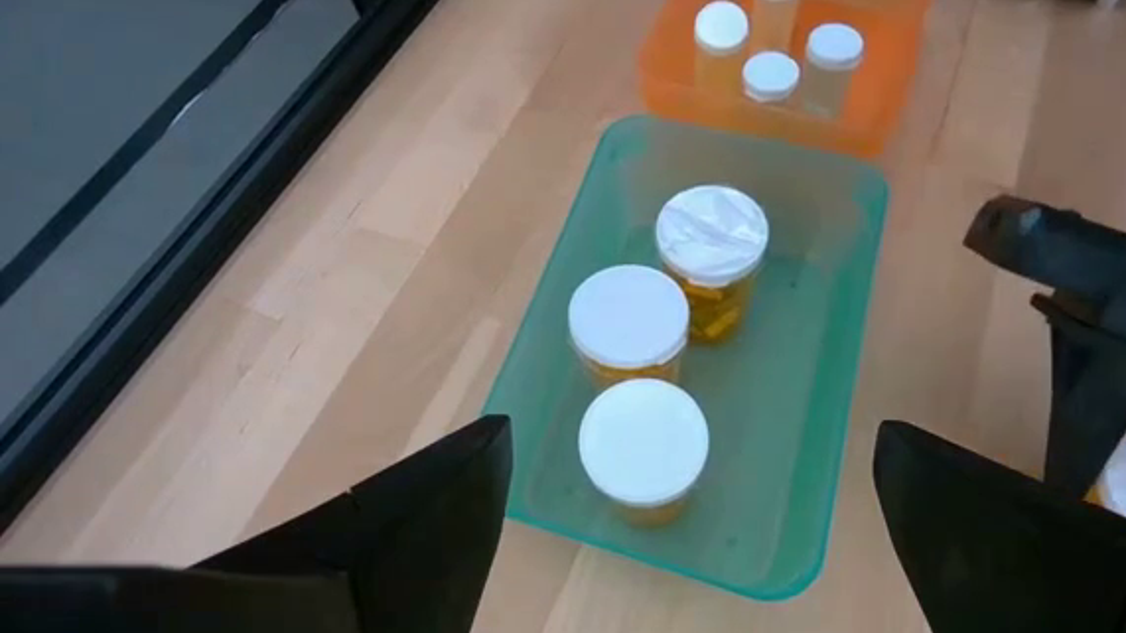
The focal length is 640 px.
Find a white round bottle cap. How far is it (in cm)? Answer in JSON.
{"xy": [628, 304], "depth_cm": 24.3}
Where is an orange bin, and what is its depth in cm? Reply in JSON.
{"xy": [734, 111], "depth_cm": 30.3}
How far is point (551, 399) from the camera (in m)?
0.30
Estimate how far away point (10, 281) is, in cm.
129.9
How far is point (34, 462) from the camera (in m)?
0.29
